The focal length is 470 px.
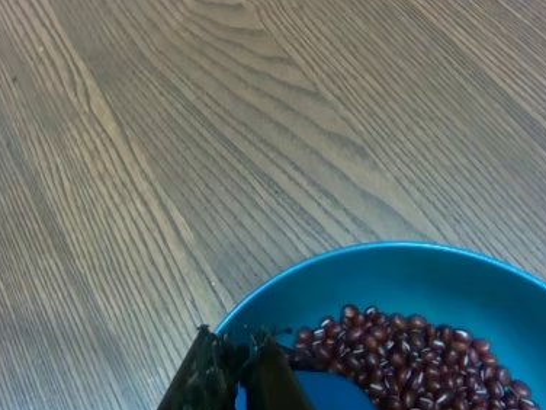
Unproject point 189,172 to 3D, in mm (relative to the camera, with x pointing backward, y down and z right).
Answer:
(-305, -22, -55)

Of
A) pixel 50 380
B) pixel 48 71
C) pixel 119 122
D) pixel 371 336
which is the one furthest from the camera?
pixel 48 71

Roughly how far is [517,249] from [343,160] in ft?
0.36

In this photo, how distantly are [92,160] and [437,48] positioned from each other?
24.3 centimetres

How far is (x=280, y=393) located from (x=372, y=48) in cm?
28.6

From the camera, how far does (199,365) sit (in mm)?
73

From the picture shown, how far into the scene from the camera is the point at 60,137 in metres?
0.33

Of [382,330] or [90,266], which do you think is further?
[90,266]

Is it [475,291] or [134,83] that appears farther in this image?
[134,83]

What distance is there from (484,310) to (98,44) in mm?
312

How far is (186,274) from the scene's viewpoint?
0.29m

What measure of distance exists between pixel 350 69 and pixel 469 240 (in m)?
0.13

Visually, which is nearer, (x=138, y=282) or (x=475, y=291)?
(x=475, y=291)

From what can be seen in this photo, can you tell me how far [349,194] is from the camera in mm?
288

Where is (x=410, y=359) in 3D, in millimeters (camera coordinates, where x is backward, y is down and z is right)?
(-211, 67, 59)

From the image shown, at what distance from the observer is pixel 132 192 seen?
307 millimetres

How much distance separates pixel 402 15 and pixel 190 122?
161 mm

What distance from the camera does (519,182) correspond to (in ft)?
0.91

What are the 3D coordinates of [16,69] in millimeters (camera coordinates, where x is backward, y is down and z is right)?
(-351, -106, -200)

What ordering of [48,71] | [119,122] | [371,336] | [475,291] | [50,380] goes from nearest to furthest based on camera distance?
[475,291] → [371,336] → [50,380] → [119,122] → [48,71]

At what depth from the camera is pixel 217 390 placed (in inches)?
2.72

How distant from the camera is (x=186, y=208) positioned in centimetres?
29.9

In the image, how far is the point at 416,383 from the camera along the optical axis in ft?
0.67
